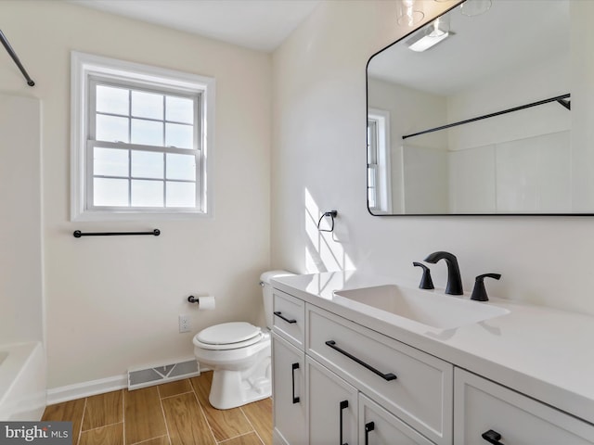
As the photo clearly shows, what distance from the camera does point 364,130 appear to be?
5.79 feet

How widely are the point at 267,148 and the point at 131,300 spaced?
1574 millimetres

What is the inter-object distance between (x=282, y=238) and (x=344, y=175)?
915mm

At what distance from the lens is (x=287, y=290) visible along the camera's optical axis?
4.82 ft

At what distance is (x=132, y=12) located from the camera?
226 centimetres

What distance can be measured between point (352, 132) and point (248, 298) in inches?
63.3

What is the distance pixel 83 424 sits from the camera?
6.17 ft

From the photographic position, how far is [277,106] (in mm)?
2730

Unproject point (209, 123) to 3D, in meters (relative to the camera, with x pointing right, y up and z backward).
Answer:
(-0.68, 0.77, -2.57)

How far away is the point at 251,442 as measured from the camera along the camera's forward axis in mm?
1732

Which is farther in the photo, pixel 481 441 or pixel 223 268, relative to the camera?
pixel 223 268

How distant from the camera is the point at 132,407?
6.75ft

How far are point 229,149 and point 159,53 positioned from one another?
837 mm

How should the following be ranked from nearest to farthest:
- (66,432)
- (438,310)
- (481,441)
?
(481,441) < (438,310) < (66,432)

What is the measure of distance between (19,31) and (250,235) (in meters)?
1.97

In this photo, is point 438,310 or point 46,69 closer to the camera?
point 438,310

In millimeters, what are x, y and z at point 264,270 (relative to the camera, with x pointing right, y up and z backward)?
(-280, -406, -2820)

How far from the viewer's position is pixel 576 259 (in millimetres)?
995

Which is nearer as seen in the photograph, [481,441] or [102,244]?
[481,441]

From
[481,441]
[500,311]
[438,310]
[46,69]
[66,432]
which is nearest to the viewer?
[481,441]

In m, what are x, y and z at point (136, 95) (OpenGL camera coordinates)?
(-1.19, 0.94, -2.47)

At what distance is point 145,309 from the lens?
238 cm

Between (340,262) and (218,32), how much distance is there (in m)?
1.95
